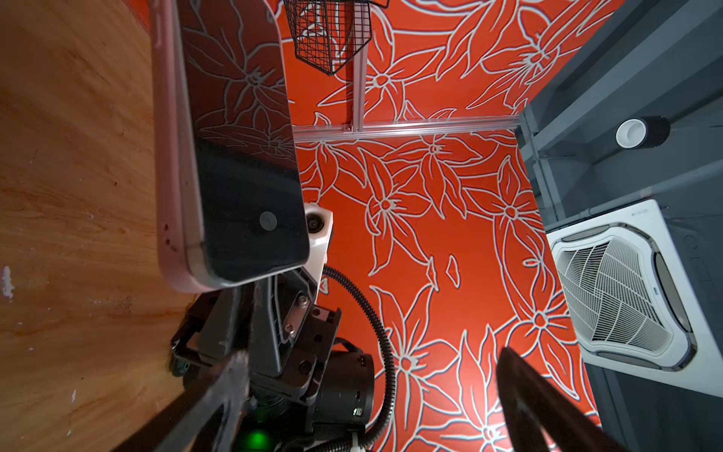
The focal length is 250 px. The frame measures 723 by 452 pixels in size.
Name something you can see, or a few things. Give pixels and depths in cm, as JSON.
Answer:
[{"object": "round button", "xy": [267, 222], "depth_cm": 11.6}, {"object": "soft pink phone case", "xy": [168, 156], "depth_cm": 8.6}]

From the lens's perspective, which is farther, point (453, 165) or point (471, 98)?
point (453, 165)

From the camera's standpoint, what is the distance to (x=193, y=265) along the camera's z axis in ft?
0.279

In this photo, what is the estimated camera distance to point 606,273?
1687 millimetres

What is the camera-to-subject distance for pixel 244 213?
10.4cm

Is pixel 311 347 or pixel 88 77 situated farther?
pixel 88 77

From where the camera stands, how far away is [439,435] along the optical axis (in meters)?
0.614

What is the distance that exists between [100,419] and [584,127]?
3.246 metres

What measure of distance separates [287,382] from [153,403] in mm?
420

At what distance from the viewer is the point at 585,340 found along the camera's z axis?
185.2 cm

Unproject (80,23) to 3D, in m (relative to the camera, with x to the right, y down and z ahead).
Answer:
(-0.374, -0.235, 0.329)

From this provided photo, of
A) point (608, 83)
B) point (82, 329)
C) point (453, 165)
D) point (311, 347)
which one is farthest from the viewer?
point (608, 83)

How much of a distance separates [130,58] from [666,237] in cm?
225.3

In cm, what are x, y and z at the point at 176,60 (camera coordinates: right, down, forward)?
(-6.7, -5.1, 8.9)

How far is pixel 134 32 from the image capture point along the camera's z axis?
0.416m

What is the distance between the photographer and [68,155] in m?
0.302

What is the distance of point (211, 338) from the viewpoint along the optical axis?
0.477ft

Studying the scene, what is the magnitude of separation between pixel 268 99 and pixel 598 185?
10.914ft
